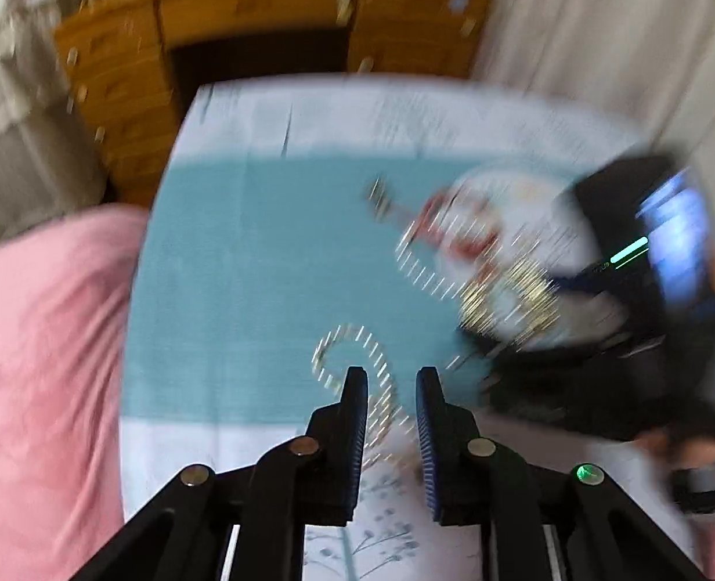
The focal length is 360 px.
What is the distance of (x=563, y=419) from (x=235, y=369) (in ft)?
0.599

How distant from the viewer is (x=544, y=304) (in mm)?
241

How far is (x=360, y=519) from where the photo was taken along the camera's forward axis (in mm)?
171

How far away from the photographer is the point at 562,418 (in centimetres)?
12.8

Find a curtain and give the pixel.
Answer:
[649,12]

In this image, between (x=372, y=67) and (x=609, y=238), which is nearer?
(x=609, y=238)

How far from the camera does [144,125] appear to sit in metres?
0.846

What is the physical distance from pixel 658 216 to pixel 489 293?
0.162 m

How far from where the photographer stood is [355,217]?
0.883 feet

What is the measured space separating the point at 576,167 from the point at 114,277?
58.6cm

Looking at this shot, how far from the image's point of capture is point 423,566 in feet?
0.515

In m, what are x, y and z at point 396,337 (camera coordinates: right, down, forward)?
(0.025, 0.030, 0.225)

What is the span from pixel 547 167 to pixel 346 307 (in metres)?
0.263

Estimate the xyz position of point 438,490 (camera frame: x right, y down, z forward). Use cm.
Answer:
(1.7, 4.4, 6.9)

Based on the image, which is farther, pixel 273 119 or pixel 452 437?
pixel 273 119

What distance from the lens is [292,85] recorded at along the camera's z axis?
14.20 inches

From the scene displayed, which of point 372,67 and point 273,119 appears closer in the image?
point 273,119

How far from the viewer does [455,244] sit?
0.860 ft
